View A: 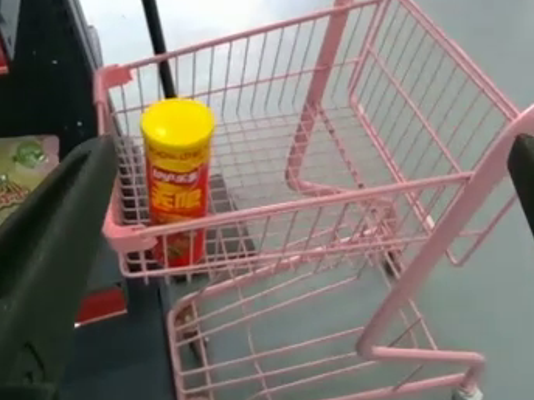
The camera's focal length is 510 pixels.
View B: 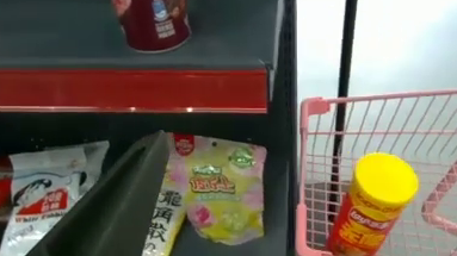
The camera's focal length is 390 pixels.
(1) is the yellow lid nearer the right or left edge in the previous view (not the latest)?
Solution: Left.
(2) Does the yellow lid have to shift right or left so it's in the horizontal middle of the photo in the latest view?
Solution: Left.
